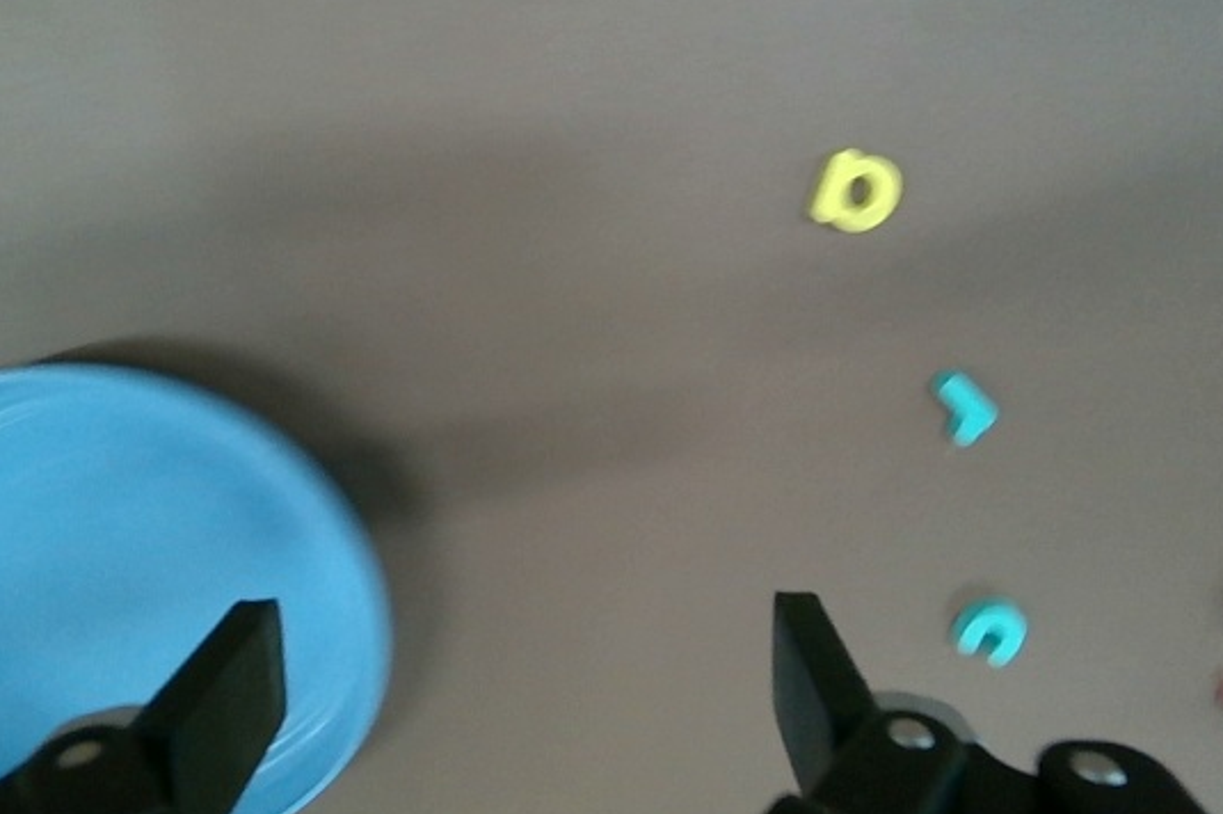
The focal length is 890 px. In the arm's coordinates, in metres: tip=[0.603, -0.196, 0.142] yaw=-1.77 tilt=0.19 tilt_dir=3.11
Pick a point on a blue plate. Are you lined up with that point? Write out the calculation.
Blue plate: at (60, 522)
Going straight down, the gripper lands at: (543, 342)
Error right in the image: about -0.178 m
Error up in the image: about -0.062 m
Image right, in the arm's axes = (cos(yaw), sin(yaw)) = (cos(-1.77), sin(-1.77)) = (-0.198, -0.980)
Image up, in the arm's axes = (-sin(yaw), cos(yaw)) = (0.980, -0.198)
Move = error right * image right + error up * image up = -0.178 * (-0.198, -0.980) + (-0.062) * (0.980, -0.198) = (-0.026, 0.187) m
Target = tip + move = (0.603, -0.196) + (-0.026, 0.187) = (0.577, -0.009) m
Distance to move = sqrt((-0.026)^2 + 0.187^2) = 0.189 m
Lined up (within 0.02 m)? 0.189 >= 0.02, so no
